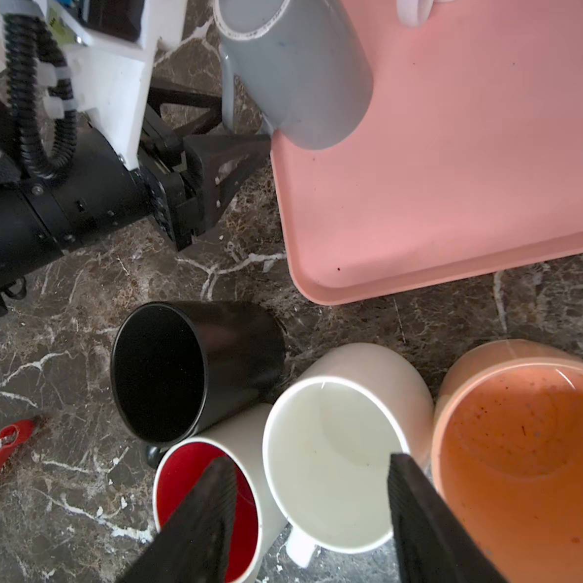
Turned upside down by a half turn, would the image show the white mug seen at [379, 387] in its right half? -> no
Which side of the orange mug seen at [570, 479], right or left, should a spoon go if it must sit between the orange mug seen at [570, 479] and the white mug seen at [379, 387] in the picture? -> left
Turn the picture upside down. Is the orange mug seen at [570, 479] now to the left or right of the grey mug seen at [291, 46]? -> left
